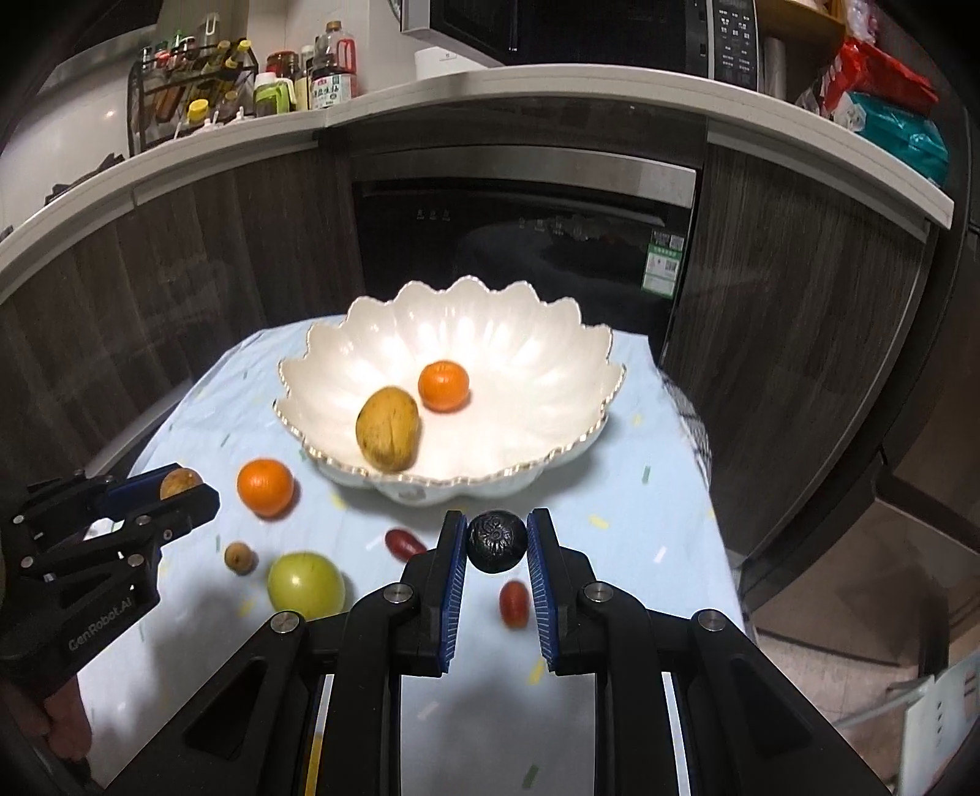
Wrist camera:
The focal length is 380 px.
Which way the green apple moves to reach the white scalloped bowl near (539,362), left or right in the image: right.
Horizontally in the image, the small brown longan is, relative to the small black round fruit near (498,542), to the left.
The side of the image the brown oblong fruit near (388,427) must move toward to reach the white scalloped bowl near (539,362) is the right.
The side of the image the small brown longan must move toward to reach the tangerine is the right.
